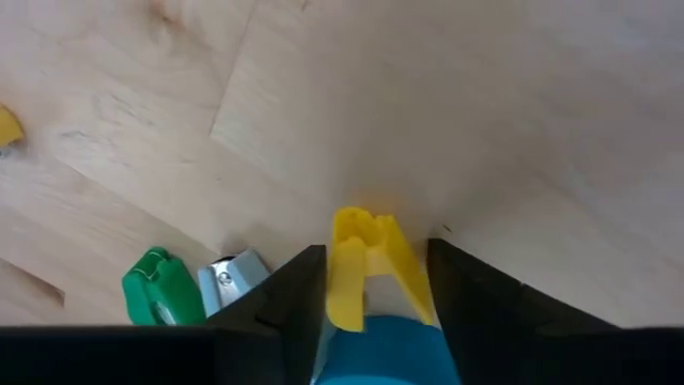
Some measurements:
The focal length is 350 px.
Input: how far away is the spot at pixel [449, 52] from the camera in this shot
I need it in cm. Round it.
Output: Approx. 7 cm.
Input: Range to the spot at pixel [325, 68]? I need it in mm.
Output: Approx. 73 mm.
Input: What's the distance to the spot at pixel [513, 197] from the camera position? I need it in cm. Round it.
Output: Approx. 8 cm.
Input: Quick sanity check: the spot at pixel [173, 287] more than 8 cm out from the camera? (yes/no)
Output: Yes.
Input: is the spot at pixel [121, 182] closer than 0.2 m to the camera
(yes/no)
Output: Yes.
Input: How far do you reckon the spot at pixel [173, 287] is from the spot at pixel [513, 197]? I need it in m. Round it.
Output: Approx. 0.11 m.
